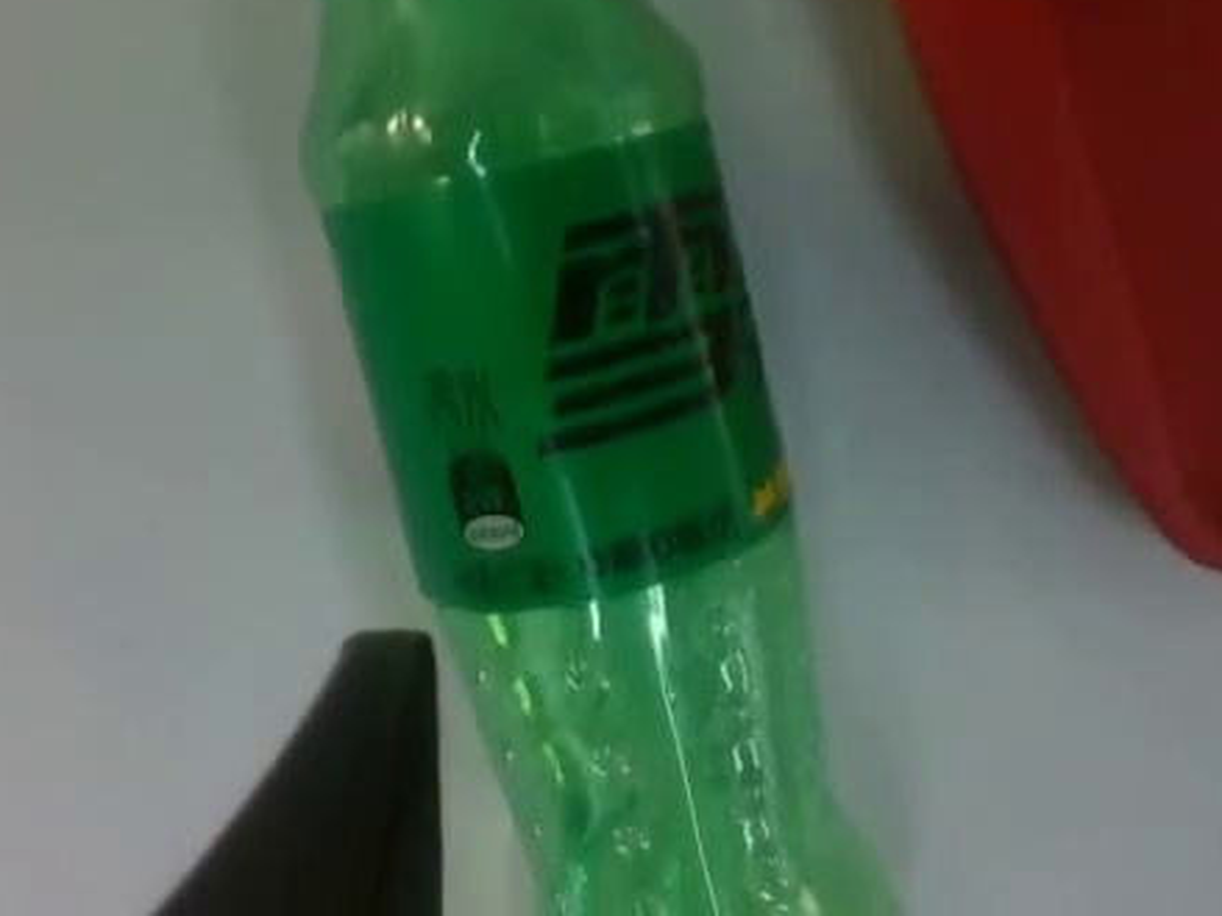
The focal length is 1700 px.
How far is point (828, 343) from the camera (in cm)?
30.3
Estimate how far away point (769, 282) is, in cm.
30.0
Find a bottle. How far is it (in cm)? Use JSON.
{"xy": [510, 165], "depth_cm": 22.7}
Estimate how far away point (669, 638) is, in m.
0.236
